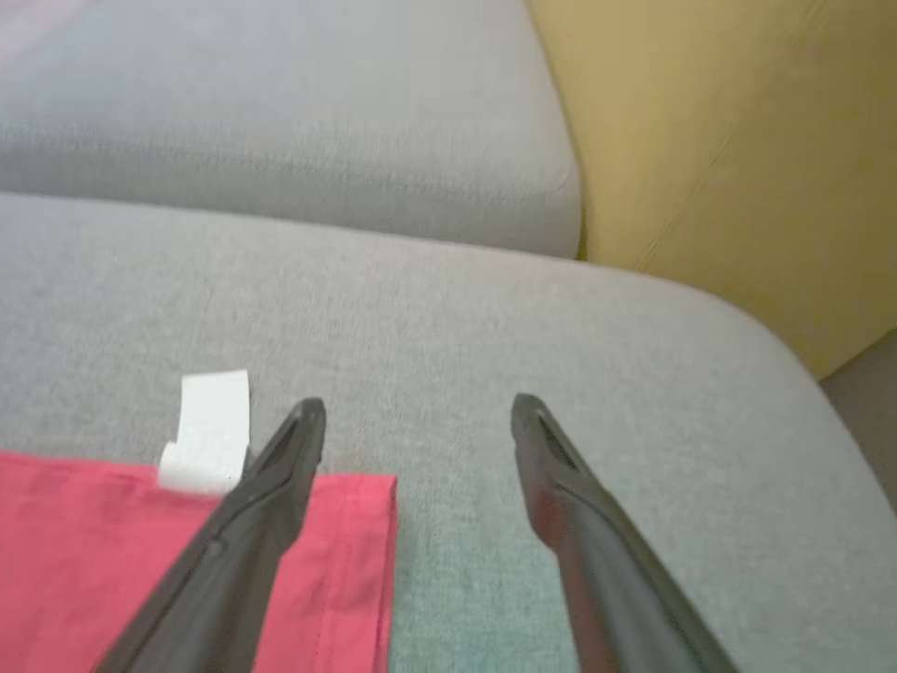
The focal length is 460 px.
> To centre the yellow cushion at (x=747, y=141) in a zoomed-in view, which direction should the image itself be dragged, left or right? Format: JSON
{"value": "left"}
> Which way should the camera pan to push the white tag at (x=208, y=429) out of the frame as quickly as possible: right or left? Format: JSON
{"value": "right"}
